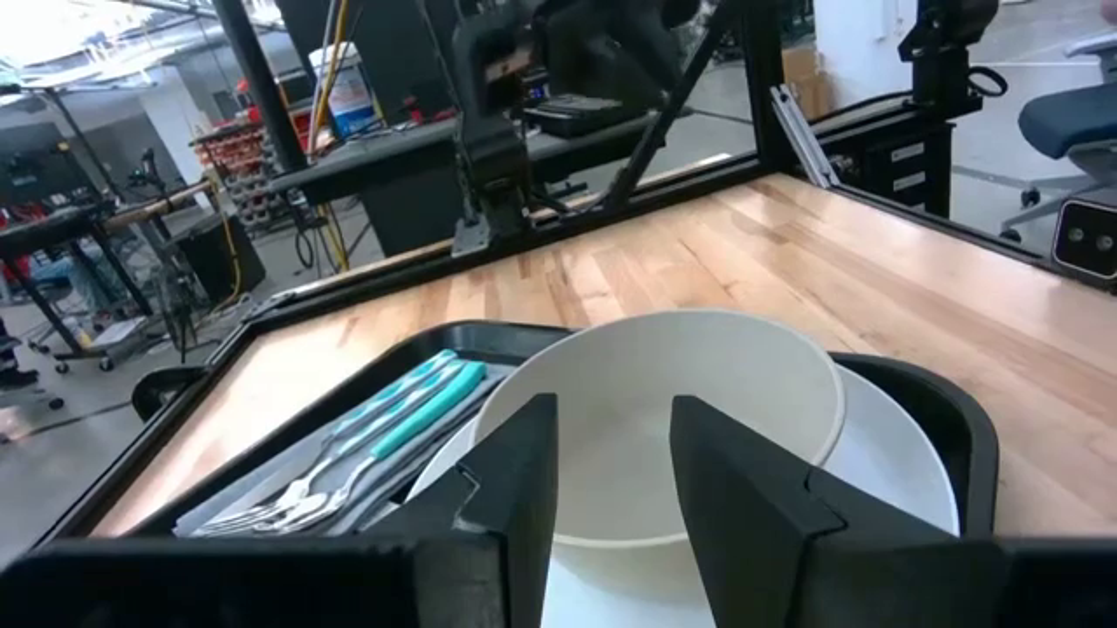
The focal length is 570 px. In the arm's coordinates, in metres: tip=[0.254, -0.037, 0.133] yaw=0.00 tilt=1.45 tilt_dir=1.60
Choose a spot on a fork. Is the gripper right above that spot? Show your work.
Fork: at (402, 386)
Spot straight below the gripper: below the image
Offset right in the image ≈ -0.195 m
Offset up in the image ≈ 0.305 m
Image right, in the arm's axes = (cos(yaw), sin(yaw)) = (cos(0.00), sin(0.00)) = (1.000, 0.000)
Image up, in the arm's axes = (-sin(yaw), cos(yaw)) = (0.000, 1.000)
Move = offset right × image right + offset up × image up = -0.195 × (1.000, 0.000) + 0.305 × (0.000, 1.000) = (-0.195, 0.305) m
Goal = tip + move = (0.254, -0.037) + (-0.195, 0.305) = (0.059, 0.268) m
Length of the move = √((-0.195)² + 0.305²) = 0.362 m
Lined up (within 0.02 m)? 0.362 ≥ 0.02, so no
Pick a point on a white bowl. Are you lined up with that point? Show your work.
White bowl: at (730, 358)
Spot straight below the gripper: below the image
Offset right in the image ≈ 0.052 m
Offset up in the image ≈ 0.177 m
Image right, in the arm's axes = (cos(yaw), sin(yaw)) = (cos(0.00), sin(0.00)) = (1.000, 0.000)
Image up, in the arm's axes = (-sin(yaw), cos(yaw)) = (0.000, 1.000)
Move = offset right × image right + offset up × image up = 0.052 × (1.000, 0.000) + 0.177 × (0.000, 1.000) = (0.052, 0.177) m
Goal = tip + move = (0.254, -0.037) + (0.052, 0.177) = (0.306, 0.140) m
Length of the move = √(0.052² + 0.177²) = 0.184 m
Lined up (within 0.02 m)? 0.184 ≥ 0.02, so no
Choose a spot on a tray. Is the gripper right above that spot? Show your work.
Tray: at (501, 342)
Spot straight below the gripper: below the image
Offset right in the image ≈ -0.113 m
Offset up in the image ≈ 0.349 m
Image right, in the arm's axes = (cos(yaw), sin(yaw)) = (cos(0.00), sin(0.00)) = (1.000, 0.000)
Image up, in the arm's axes = (-sin(yaw), cos(yaw)) = (0.000, 1.000)
Move = offset right × image right + offset up × image up = -0.113 × (1.000, 0.000) + 0.349 × (0.000, 1.000) = (-0.113, 0.349) m
Goal = tip + move = (0.254, -0.037) + (-0.113, 0.349) = (0.141, 0.312) m
Length of the move = √((-0.113)² + 0.349²) = 0.367 m
Lined up (within 0.02 m)? 0.367 ≥ 0.02, so no
